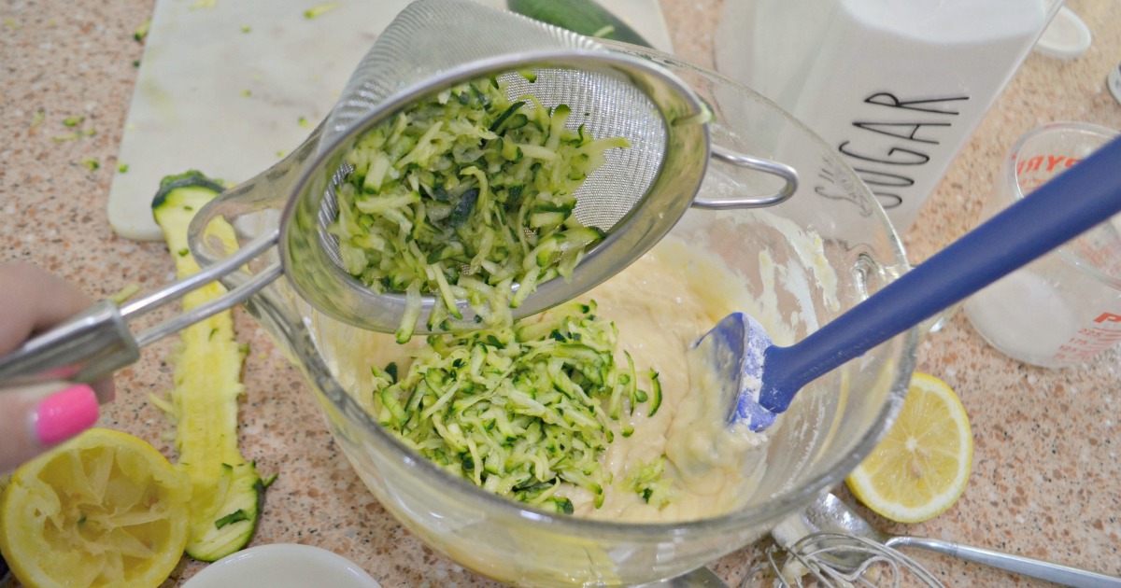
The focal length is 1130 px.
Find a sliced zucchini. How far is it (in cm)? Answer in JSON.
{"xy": [208, 390], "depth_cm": 51.1}
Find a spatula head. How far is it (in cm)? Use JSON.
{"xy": [733, 368], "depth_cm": 48.1}
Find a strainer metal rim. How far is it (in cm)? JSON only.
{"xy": [472, 73], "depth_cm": 36.9}
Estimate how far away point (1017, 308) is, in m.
0.577
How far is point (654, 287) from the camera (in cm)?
55.1
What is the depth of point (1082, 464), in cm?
55.1
